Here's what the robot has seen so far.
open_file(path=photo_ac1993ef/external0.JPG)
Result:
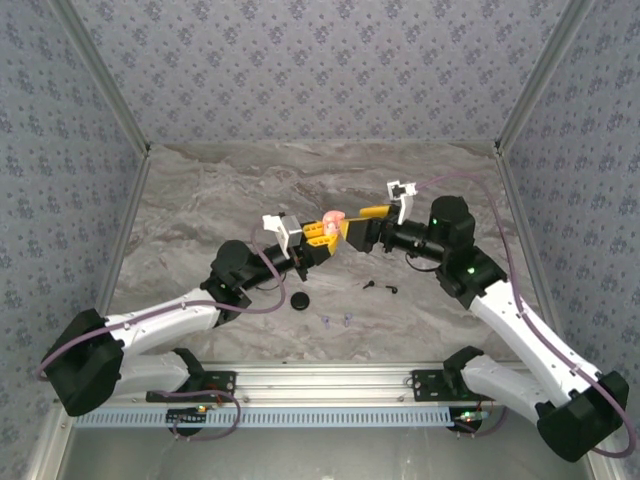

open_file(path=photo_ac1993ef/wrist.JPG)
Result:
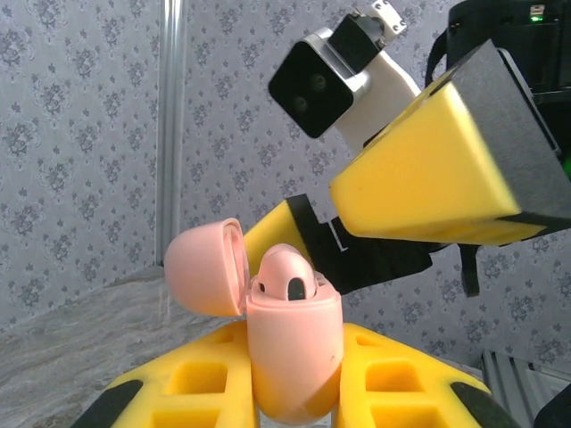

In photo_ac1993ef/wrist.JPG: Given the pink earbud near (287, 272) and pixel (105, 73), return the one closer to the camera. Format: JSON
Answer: {"estimate": "pink earbud near (287, 272)"}
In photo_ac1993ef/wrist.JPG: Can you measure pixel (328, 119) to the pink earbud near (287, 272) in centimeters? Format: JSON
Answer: {"estimate_cm": 12.8}
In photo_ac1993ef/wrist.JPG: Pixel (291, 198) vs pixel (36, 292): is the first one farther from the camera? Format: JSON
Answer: {"estimate": false}
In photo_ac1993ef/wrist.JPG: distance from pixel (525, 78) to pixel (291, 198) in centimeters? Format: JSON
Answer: {"estimate_cm": 14.0}
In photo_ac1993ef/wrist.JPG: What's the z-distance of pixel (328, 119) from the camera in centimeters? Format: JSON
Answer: {"estimate_cm": 18.2}
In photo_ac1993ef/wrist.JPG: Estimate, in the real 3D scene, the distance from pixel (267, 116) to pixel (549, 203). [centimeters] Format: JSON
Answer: {"estimate_cm": 68.0}
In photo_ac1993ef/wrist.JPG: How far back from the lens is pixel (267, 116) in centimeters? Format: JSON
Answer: {"estimate_cm": 72.6}
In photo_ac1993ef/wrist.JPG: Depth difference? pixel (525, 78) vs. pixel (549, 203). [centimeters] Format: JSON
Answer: {"estimate_cm": 9.8}
